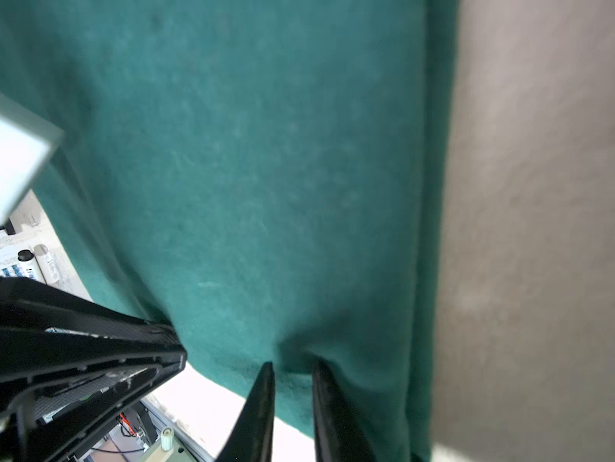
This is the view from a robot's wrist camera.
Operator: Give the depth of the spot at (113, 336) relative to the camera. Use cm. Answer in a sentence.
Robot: The depth is 12.3 cm.
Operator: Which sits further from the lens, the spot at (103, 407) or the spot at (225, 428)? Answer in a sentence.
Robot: The spot at (225, 428) lies farther out.
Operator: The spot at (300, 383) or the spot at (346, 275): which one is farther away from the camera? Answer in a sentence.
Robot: My answer is the spot at (300, 383).
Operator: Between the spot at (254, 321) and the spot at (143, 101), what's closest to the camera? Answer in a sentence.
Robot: The spot at (143, 101) is nearer.
